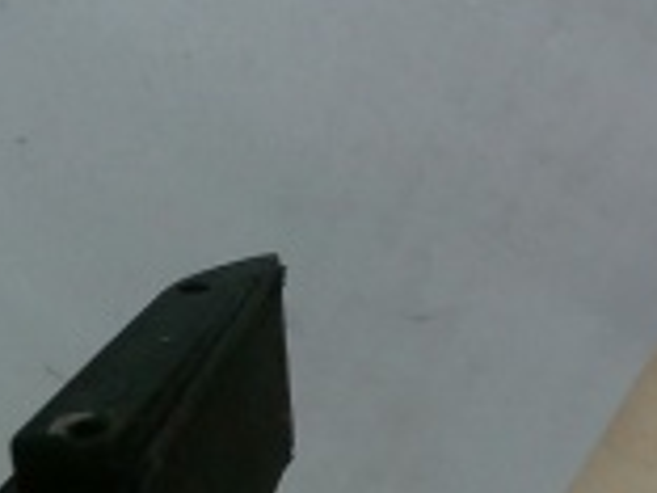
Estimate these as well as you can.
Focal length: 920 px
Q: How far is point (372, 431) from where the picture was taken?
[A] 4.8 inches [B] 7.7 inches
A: B
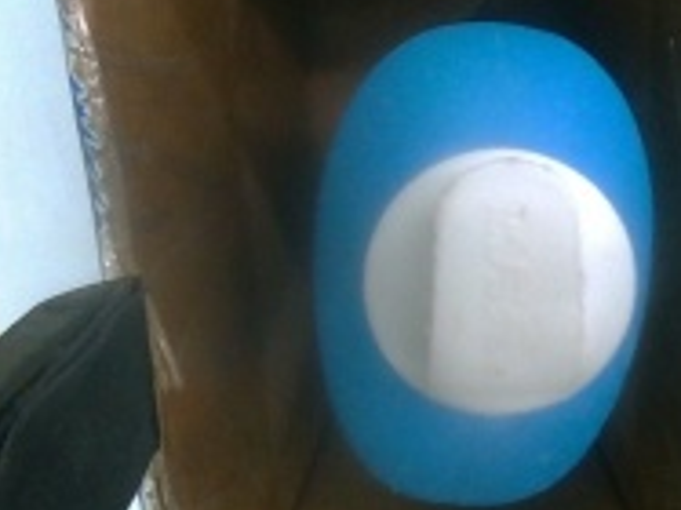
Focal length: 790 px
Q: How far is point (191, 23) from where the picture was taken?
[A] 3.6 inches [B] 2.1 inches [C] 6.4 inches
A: C
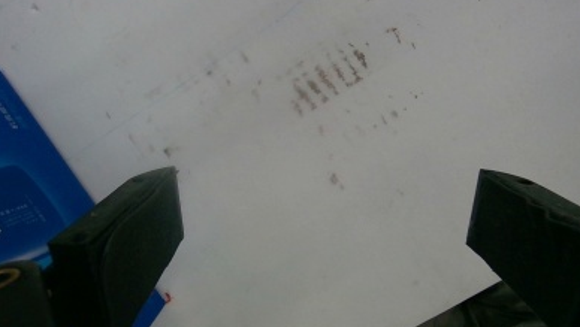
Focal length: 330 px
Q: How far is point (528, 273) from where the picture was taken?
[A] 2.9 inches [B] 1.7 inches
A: A
